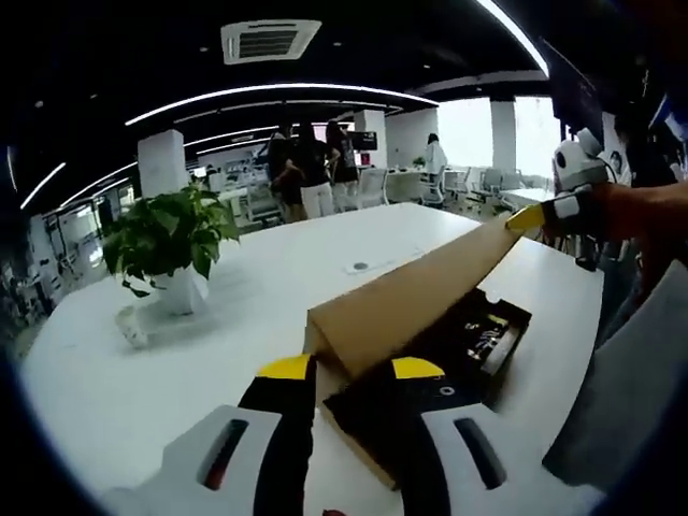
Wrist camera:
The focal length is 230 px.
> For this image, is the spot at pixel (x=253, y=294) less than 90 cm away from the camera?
Yep.
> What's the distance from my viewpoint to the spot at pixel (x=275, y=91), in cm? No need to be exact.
384 cm.
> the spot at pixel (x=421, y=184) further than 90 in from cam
Yep.
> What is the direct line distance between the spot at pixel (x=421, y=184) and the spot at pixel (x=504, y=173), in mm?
1756 mm.
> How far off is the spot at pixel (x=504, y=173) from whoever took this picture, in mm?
3469 mm.
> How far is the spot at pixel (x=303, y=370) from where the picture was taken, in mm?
90 mm.
